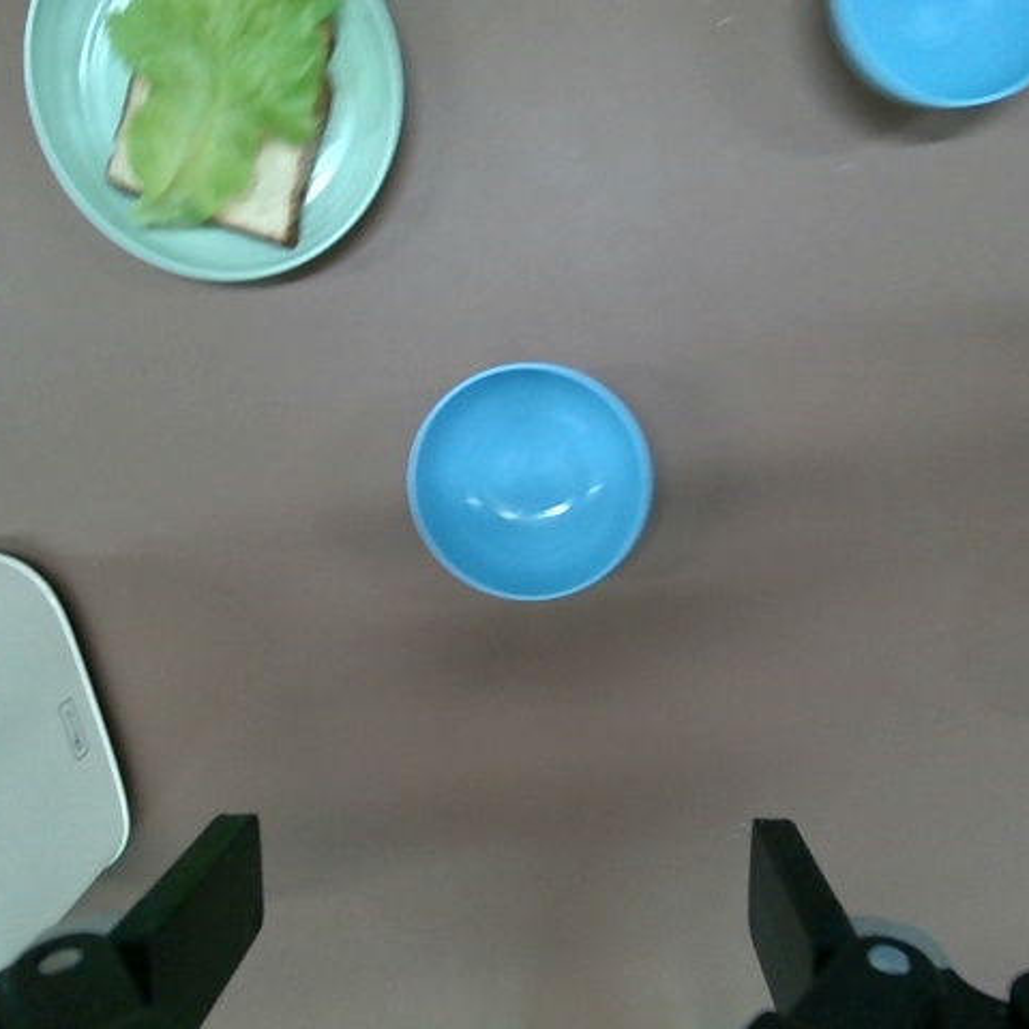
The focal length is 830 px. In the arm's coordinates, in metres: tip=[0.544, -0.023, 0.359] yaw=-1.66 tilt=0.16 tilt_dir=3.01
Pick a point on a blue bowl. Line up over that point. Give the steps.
Blue bowl: pixel (528, 470)
Where the gripper would land: (548, 479)
Error right in the picture: about -0.013 m
Error up in the picture: about 0.006 m
Picture right, in the arm's axes = (cos(yaw), sin(yaw)) = (cos(-1.66), sin(-1.66)) = (-0.089, -0.996)
Picture up, in the arm's axes = (-sin(yaw), cos(yaw)) = (0.996, -0.089)
Move = error right * picture right + error up * picture up = -0.013 * (-0.089, -0.996) + 0.006 * (0.996, -0.089) = (0.007, 0.012) m
Goal = tip + move = (0.544, -0.023) + (0.007, 0.012) = (0.551, -0.011) m
Distance to move = sqrt(0.007^2 + 0.012^2) = 0.014 m
Lined up to begin with (within 0.02 m)? 0.014 < 0.02, so yes
